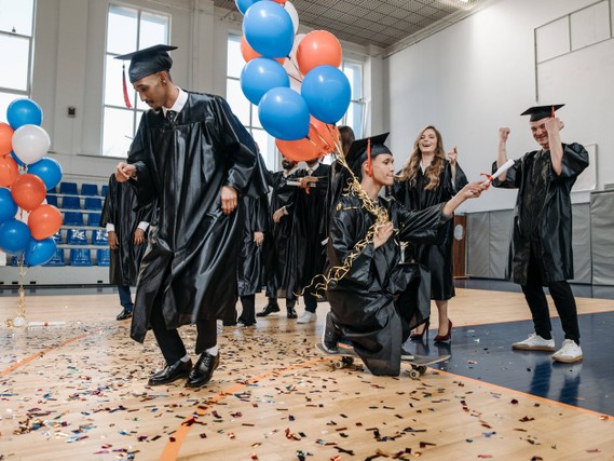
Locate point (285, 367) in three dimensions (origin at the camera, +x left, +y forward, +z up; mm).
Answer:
(129, 2903, -819)

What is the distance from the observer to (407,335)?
2.84m

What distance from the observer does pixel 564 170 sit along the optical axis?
3.10 m

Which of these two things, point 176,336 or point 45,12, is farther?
point 45,12

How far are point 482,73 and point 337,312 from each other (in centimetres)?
1220

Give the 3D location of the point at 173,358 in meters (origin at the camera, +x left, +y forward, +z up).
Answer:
(0.70, 2.53, -0.67)

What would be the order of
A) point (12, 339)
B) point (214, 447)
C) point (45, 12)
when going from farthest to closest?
point (45, 12), point (12, 339), point (214, 447)

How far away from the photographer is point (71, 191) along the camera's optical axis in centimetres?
1105

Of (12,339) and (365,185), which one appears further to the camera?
(12,339)

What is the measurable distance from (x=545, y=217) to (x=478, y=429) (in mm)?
1818

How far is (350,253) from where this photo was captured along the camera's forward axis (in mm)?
2746

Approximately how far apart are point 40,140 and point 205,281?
3.32 m

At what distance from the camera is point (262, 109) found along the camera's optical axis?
3444mm

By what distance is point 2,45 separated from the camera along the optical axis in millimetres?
11165

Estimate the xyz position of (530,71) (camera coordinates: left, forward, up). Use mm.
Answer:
(-5479, 11872, 3889)

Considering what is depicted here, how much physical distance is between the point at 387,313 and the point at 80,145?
10850 millimetres

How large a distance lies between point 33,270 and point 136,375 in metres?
8.59

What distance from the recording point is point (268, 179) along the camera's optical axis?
8.67ft

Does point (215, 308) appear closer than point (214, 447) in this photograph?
No

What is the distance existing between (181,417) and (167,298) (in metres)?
0.58

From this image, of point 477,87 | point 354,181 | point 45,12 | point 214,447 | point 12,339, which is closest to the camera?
point 214,447

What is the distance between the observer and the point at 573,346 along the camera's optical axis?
10.1 feet

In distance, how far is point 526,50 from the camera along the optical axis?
472 inches
